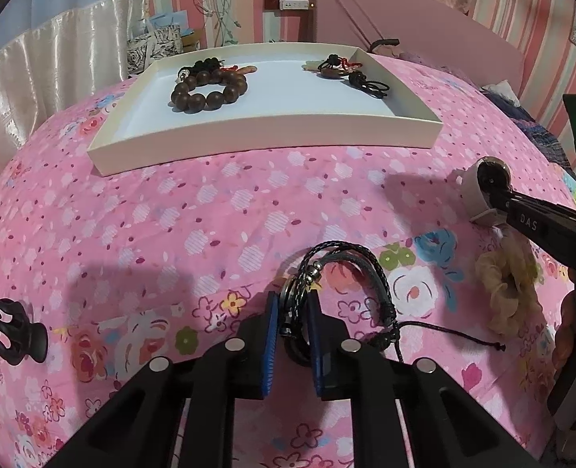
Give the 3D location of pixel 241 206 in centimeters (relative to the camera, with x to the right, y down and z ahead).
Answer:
(-3.3, -1.9, 17.0)

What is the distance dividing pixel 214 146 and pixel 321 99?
0.148 metres

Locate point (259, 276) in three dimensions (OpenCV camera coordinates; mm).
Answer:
(-17, 25, 143)

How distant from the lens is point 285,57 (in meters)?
0.335

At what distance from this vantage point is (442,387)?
0.049 meters

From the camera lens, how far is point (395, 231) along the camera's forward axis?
16.2 centimetres

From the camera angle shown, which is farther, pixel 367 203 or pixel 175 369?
pixel 367 203

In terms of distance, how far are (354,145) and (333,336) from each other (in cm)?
18.6

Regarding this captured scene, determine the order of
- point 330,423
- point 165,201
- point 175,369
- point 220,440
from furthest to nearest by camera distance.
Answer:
point 165,201 > point 330,423 > point 175,369 > point 220,440

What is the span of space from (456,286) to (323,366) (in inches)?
5.06

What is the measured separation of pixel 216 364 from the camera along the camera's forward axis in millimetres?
63

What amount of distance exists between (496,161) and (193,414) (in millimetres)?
263

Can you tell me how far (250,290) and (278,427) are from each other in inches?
3.11

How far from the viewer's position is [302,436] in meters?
0.093

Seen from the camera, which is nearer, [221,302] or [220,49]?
[221,302]

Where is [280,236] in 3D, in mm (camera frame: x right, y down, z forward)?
(-5, 2, 158)

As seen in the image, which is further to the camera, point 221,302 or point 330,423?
point 221,302

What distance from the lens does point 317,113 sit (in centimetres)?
18.8

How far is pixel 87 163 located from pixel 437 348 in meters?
0.360

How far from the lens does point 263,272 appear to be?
0.473ft

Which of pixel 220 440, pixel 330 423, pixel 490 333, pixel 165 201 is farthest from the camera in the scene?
pixel 165 201

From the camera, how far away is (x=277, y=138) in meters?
0.202

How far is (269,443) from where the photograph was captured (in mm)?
91
